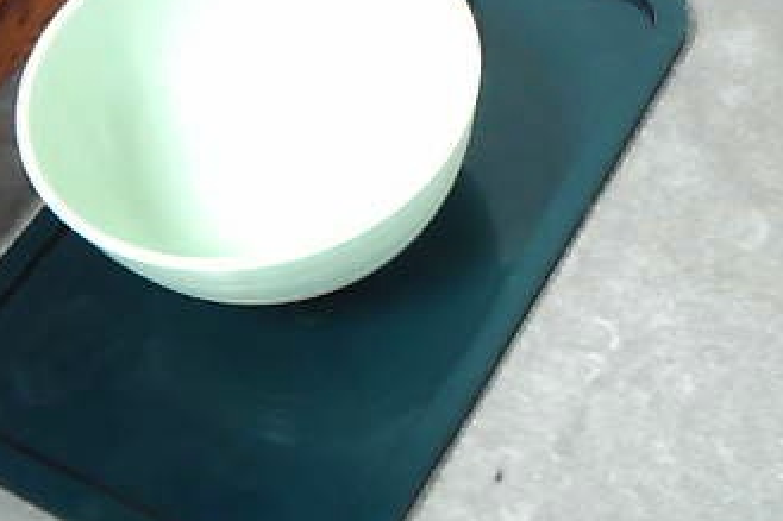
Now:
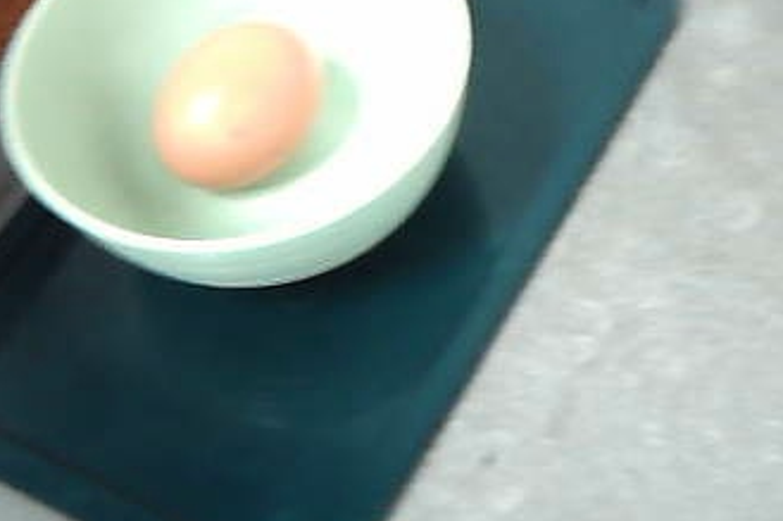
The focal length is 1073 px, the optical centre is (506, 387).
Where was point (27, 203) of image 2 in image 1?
[41, 218]
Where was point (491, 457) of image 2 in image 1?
[501, 474]
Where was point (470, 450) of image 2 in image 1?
[480, 467]
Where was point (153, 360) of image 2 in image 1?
[166, 375]
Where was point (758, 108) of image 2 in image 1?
[768, 128]
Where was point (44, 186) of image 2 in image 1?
[56, 201]
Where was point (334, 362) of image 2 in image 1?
[346, 378]
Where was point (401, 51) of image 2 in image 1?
[414, 70]
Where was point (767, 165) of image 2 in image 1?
[777, 184]
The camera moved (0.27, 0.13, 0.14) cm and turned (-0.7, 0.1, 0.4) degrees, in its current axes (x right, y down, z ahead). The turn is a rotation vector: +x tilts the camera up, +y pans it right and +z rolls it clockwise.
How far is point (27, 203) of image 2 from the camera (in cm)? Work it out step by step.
Match in image 1: (41, 218)
Lens distortion: small
Without the rotation = (41, 218) rotated by (0.7, -0.1, -0.4) degrees = (37, 208)
Parallax in x = 37 - 27 = 10 px
Pixels from centre = 37 - 506 = -469 px
Depth = (focal length × move right - pixels from centre × move ahead) / parallax = (1073 × 0.27 - (-469) × 0.14) / 10 = (289.71 - (-65.66)) / 10 = 355.37 / 10 = 35.5 cm
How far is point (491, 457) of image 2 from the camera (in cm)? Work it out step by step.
Match in image 1: (501, 474)
Lens distortion: small
Without the rotation = (501, 474) rotated by (0.7, -0.1, -0.4) degrees = (500, 461)
Parallax in x = 500 - 491 = 9 px, too small to triangulate
Depth by eye ≈ 31.8 cm
